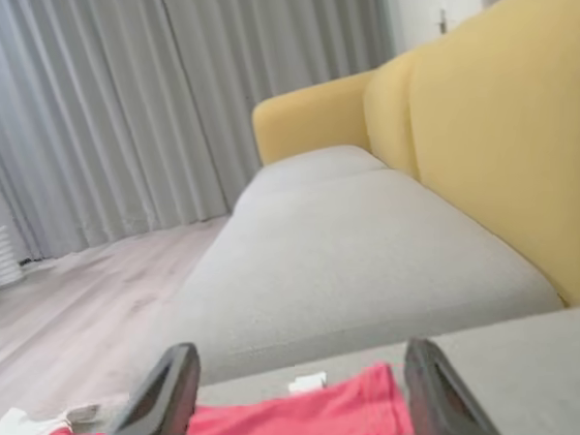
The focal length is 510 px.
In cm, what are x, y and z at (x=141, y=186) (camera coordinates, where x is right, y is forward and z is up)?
(-106.3, 376.1, 21.0)

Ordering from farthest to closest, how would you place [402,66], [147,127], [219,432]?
[147,127] > [402,66] > [219,432]

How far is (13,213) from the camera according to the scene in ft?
12.51

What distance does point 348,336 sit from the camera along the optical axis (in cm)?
57.0

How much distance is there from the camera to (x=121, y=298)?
87.56 inches

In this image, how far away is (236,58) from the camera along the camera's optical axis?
3.58 metres

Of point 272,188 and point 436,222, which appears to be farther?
point 272,188

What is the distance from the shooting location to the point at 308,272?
715 millimetres

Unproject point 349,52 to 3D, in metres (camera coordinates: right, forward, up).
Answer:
(0.390, 3.563, 1.051)

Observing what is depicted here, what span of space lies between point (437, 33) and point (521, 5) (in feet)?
5.42

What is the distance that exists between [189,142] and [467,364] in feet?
11.39

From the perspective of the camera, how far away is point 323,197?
1255 mm

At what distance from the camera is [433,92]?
1.25 meters

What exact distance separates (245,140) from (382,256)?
3051 mm

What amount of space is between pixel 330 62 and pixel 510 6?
284.9 centimetres

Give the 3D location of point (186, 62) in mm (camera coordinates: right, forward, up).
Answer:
(-678, 3604, 996)

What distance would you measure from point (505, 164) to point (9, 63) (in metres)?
3.73

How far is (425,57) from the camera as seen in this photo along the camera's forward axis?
1.38m

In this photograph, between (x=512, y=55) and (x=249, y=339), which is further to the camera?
(x=512, y=55)

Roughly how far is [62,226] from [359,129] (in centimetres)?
236.9

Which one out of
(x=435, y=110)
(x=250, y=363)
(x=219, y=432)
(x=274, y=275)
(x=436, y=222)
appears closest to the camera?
(x=219, y=432)

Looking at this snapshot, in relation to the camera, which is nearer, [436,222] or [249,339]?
[249,339]

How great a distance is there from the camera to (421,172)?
1523mm
